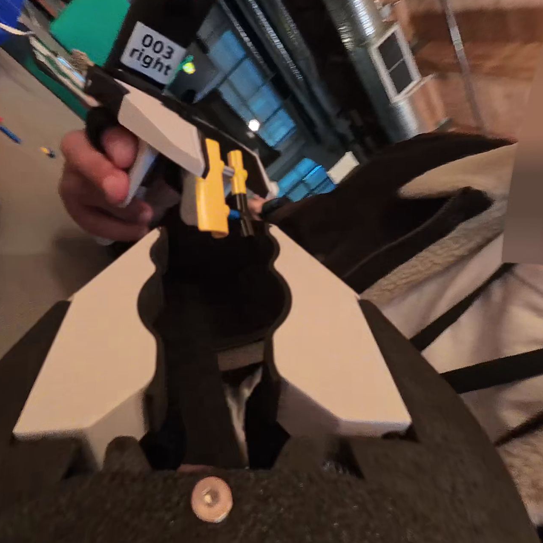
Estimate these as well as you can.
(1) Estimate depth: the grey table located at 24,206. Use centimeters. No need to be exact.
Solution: 26 cm.
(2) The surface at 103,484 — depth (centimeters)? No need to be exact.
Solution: 5 cm.
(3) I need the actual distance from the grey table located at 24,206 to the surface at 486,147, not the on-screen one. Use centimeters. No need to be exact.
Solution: 44 cm.
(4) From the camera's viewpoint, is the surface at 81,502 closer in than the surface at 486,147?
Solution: Yes.
